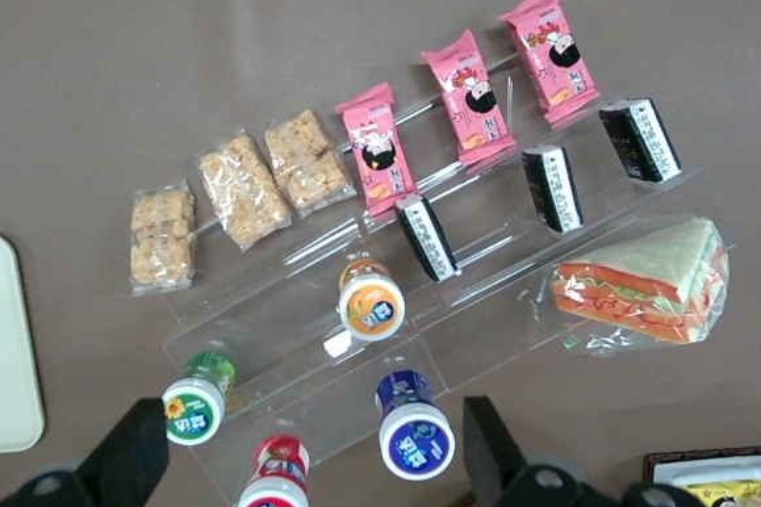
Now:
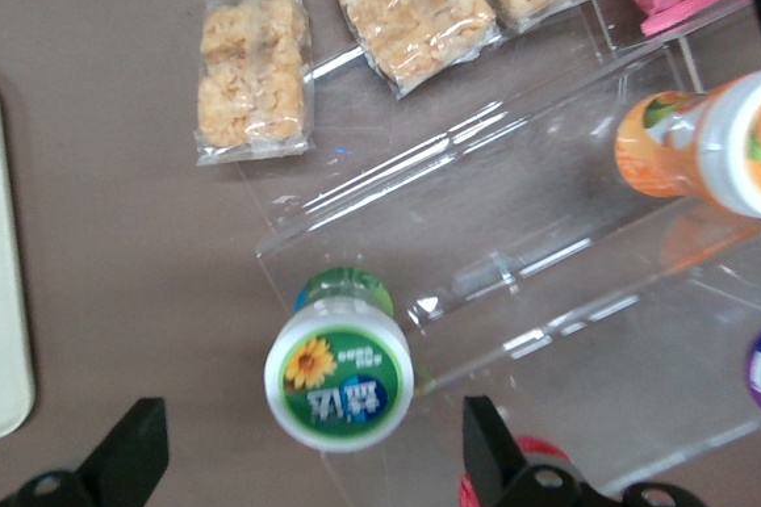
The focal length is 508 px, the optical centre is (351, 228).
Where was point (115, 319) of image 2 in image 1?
[92, 375]
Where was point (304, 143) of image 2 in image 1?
[189, 282]
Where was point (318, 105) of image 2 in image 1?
[199, 250]
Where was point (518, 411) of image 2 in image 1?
[336, 417]
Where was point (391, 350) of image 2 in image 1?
[208, 401]
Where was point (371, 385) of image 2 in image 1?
[201, 416]
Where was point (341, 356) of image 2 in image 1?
[187, 404]
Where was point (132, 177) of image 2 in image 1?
[97, 292]
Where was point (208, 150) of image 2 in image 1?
[137, 288]
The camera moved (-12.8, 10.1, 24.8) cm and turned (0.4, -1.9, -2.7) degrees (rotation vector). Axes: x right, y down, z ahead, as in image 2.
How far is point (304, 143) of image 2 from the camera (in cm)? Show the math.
In image 1: (189, 282)
Lens distortion: small
Corrected for the turn = (189, 282) rotated by (-0.4, 1.9, 2.7) degrees = (205, 278)
Parallax in y = 278 − 143 = 135 px
Pixels from centre = 278 − 228 = 50 px
Depth = (focal length × move down − pixels from centre × move ahead) / parallax = (508 × 10.1 − 50 × 24.8) / 135 = (5130.8 − 1240) / 135 = 3890.8 / 135 = 28.8 cm
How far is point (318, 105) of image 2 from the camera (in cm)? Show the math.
In image 1: (199, 250)
Lens distortion: small
Corrected for the turn = (199, 250) rotated by (-0.4, 1.9, 2.7) degrees = (216, 247)
Parallax in y = 247 − 105 = 142 px
Pixels from centre = 247 − 228 = 19 px
Depth = (focal length × move down − pixels from centre × move ahead) / parallax = (508 × 10.1 − 19 × 24.8) / 142 = (5130.8 − 471.2) / 142 = 4659.6 / 142 = 32.8 cm
